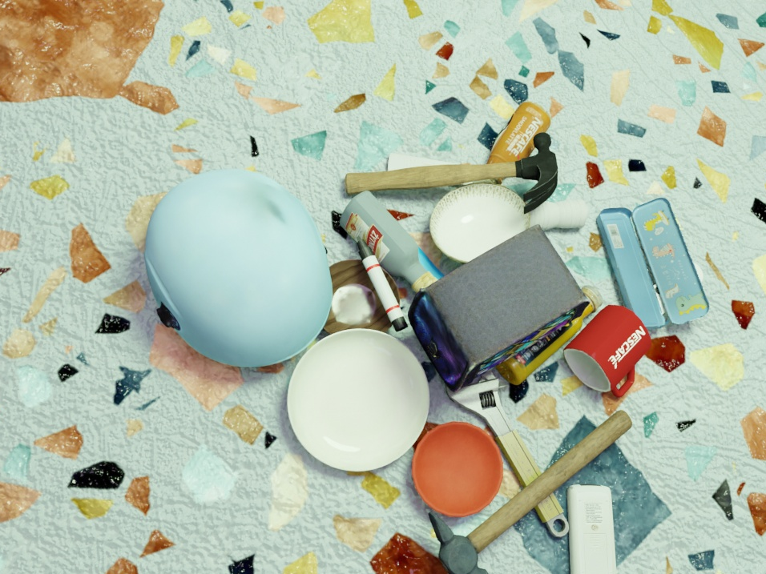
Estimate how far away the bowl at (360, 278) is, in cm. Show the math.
Opposite edges: (333, 293), (399, 293)
Physical size across the line of sight ≈ 9.1 cm
Size in the image = 399 − 333 = 66 px
Focal length ≈ 740 px
Distance from the camera = focal length × physical size ÷ size in the image = 740 × 9.1 ÷ 66 = 102.0 cm
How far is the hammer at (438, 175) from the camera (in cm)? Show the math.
Opposite edges: (348, 194), (552, 151)
Physical size across the line of sight ≈ 30.1 cm
Size in the image = √((552 − 348)² + (194 − 151)²) = 208 px
Distance from the camera = focal length × physical size ÷ size in the image = 740 × 30.1 ÷ 208 = 107.1 cm
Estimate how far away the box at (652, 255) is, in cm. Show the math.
Opposite edges: (638, 205), (680, 324)
Physical size across the line of sight ≈ 19.5 cm
Size in the image = √((680 − 638)² + (324 − 205)²) = 126 px
Distance from the camera = focal length × physical size ÷ size in the image = 740 × 19.5 ÷ 126 = 114.5 cm
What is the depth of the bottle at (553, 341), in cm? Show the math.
Opposite edges: (504, 379), (598, 291)
Physical size across the line of sight ≈ 18.5 cm
Size in the image = √((598 − 504)² + (379 − 291)²) = 129 px
Distance from the camera = focal length × physical size ÷ size in the image = 740 × 18.5 ÷ 129 = 106.1 cm
